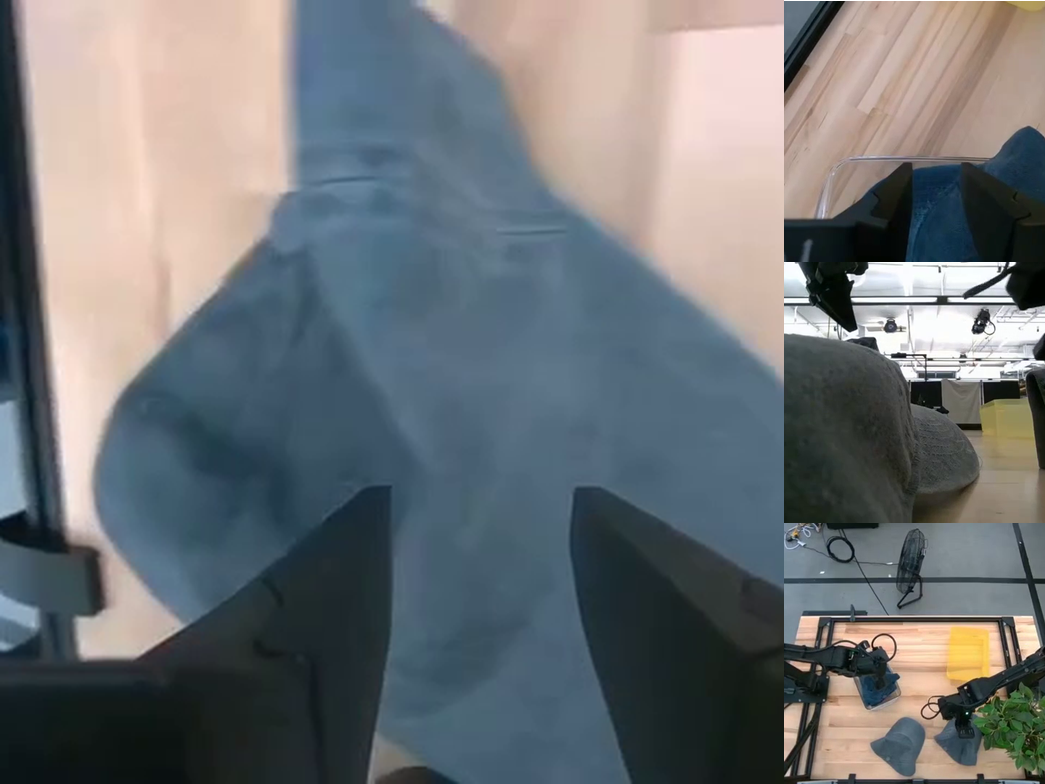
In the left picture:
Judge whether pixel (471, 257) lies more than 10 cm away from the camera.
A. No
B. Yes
B.
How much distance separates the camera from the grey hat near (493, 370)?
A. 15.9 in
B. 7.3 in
B.
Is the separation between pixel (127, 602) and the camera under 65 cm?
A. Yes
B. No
A.
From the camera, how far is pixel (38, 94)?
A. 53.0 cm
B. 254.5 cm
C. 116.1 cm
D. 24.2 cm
D.
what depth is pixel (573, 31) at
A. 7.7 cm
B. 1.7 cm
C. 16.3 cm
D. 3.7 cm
C.
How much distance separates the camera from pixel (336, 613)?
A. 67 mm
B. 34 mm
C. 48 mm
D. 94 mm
A.
